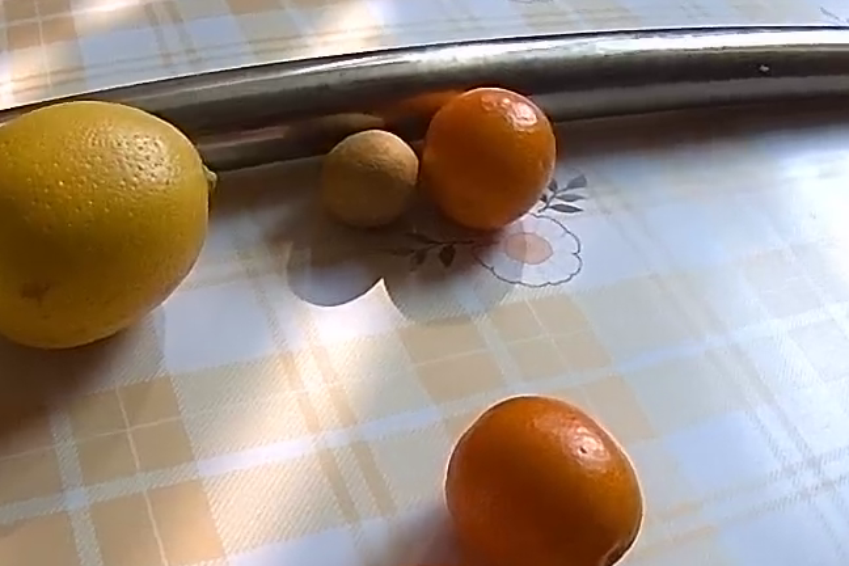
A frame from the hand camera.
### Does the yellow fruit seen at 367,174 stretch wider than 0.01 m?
Yes

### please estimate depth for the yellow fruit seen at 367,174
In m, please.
0.240 m

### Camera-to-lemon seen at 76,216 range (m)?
0.186 m

